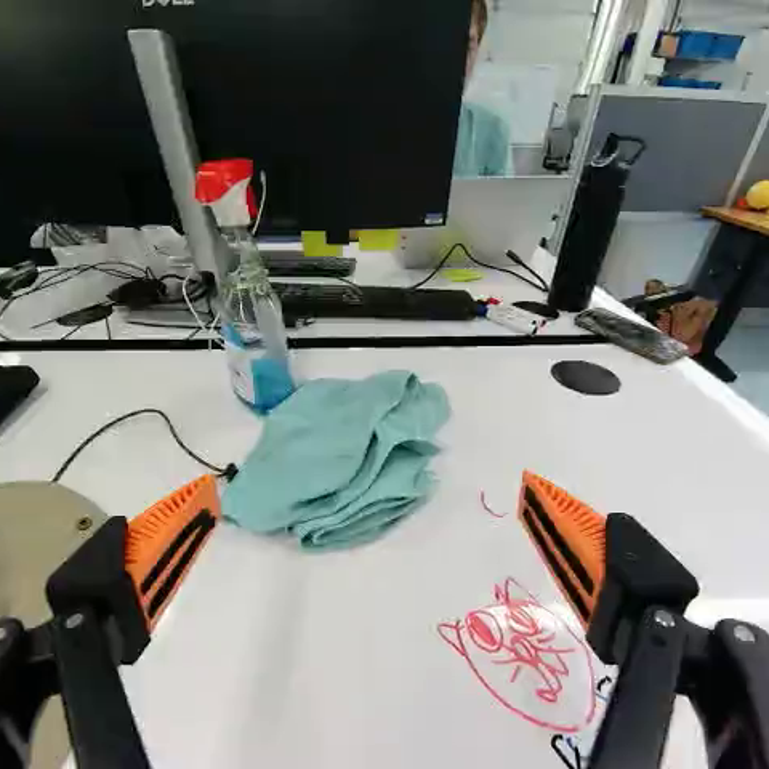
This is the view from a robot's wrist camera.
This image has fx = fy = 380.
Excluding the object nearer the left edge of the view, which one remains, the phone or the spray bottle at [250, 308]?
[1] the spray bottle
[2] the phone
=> [2] the phone
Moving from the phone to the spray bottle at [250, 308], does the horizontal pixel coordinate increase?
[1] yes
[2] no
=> [2] no
